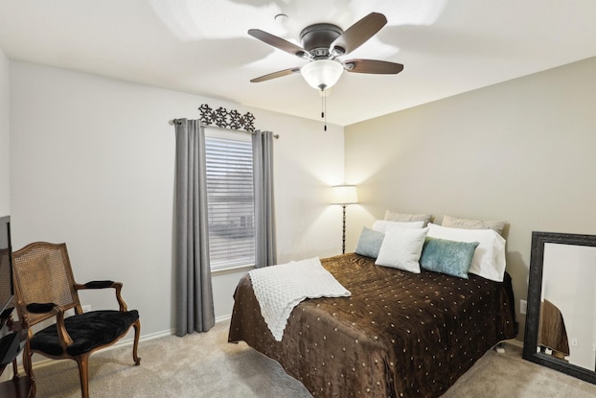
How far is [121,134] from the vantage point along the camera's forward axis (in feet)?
9.32

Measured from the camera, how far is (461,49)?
88.4 inches

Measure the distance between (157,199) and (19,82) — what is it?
138cm

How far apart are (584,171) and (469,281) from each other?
1.31m

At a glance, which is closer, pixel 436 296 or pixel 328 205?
pixel 436 296

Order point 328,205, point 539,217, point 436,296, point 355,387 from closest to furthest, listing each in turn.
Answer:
point 355,387 → point 436,296 → point 539,217 → point 328,205

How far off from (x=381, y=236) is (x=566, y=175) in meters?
1.70

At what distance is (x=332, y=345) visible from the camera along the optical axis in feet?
5.85

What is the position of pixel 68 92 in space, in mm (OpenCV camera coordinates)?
(-1982, -918, 2594)

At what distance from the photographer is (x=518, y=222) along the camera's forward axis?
2820 mm

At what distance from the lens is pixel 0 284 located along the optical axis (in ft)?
5.44

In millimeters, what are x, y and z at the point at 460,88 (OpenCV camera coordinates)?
(1692, -1148, 3089)

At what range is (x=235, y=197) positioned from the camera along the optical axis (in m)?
3.58

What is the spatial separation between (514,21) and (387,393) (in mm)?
2347

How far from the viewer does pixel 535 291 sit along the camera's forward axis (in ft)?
8.42

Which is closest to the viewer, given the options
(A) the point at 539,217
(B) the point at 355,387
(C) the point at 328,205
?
(B) the point at 355,387

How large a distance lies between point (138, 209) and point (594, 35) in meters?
3.93

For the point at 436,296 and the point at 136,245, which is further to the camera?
the point at 136,245

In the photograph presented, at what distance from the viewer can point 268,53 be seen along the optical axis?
2293 mm

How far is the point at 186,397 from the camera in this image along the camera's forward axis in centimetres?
211

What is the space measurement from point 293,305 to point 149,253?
67.7 inches

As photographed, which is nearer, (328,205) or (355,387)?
(355,387)

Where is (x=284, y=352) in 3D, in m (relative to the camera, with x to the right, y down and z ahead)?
(-0.10, 1.11, 2.15)
